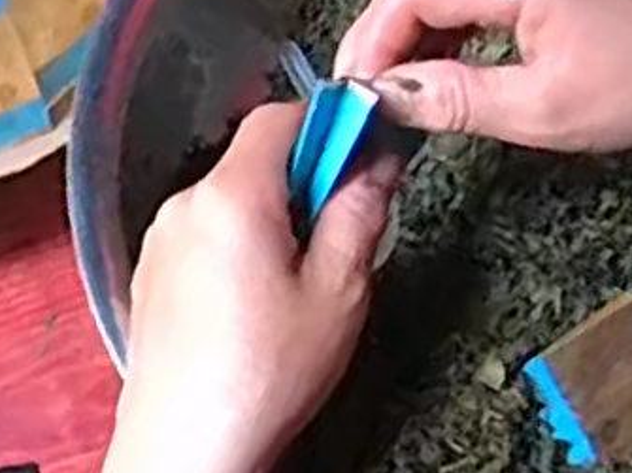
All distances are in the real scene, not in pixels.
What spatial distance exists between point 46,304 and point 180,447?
173 mm

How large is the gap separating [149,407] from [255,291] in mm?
50

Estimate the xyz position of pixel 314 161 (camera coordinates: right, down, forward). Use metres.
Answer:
(-0.001, -0.024, 0.372)

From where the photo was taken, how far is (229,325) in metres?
0.354

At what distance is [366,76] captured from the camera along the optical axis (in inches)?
15.01

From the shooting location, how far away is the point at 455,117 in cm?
37.5

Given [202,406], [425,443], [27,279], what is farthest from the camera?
[27,279]

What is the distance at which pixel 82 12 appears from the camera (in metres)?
0.519

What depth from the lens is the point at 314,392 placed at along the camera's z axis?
1.165ft

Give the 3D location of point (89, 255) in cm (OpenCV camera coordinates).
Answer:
(-8.0, 0.7, 41.2)

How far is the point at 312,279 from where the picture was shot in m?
0.362

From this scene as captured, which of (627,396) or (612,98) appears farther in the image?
(627,396)

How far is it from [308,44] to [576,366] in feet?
0.634

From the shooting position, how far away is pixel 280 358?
352mm

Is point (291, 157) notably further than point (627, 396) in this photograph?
No

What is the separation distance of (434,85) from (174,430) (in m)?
0.135

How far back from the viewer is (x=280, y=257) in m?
0.359

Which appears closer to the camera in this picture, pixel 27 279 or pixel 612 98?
pixel 612 98

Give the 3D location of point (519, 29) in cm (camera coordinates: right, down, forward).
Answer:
(6.4, -6.5, 36.8)

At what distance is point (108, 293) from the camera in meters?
0.407

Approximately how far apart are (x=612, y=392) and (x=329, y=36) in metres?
0.205

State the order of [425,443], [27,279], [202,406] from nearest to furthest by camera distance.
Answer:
[202,406] < [425,443] < [27,279]

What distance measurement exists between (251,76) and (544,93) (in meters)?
0.204
